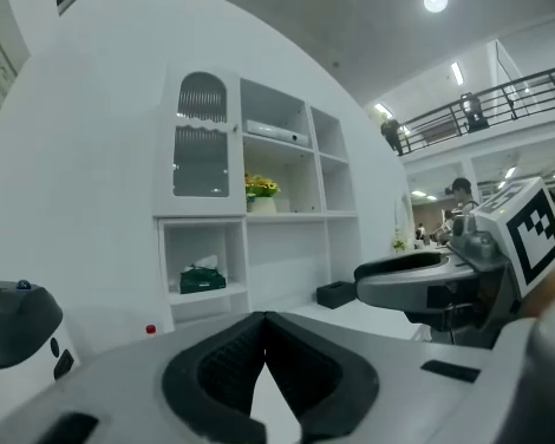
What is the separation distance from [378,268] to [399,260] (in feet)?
0.081

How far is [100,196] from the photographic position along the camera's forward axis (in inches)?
21.06

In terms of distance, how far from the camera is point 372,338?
0.226 feet

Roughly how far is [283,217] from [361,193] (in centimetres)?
101.5

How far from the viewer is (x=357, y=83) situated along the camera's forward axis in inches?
148.95

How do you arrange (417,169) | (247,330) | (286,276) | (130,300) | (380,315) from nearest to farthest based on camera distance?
(247,330) < (130,300) < (380,315) < (286,276) < (417,169)

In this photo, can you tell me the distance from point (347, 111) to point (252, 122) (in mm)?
1466

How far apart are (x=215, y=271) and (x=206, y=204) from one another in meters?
0.233

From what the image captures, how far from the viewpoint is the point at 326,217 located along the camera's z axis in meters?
0.909

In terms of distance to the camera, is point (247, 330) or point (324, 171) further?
point (324, 171)

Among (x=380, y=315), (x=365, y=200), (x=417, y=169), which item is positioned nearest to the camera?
(x=380, y=315)

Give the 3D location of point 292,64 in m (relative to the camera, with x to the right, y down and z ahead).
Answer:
(0.153, -1.383, 1.274)

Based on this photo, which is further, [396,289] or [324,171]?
[324,171]

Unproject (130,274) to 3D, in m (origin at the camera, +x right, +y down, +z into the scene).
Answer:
(-0.589, 0.212, 0.568)

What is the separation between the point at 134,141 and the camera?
24.51 inches

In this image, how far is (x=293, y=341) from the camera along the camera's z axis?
0.259 ft

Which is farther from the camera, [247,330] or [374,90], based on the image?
[374,90]

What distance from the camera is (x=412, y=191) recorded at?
165.82 inches

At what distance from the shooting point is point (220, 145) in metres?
0.581

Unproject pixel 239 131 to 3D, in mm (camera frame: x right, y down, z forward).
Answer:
(-141, -344, 624)

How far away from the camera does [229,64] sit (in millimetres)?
907

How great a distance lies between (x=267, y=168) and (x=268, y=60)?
0.974 m

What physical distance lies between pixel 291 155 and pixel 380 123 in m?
5.172
